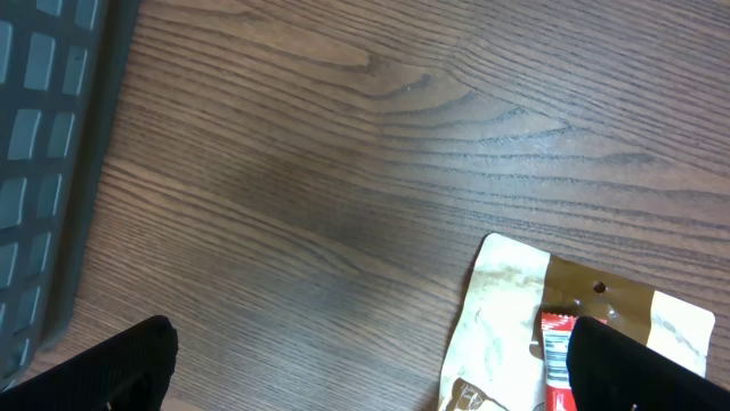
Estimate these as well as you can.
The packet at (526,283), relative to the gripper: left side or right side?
Right
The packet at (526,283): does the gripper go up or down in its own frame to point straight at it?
Down
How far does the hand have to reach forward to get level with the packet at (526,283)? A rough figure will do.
Around 12 centimeters
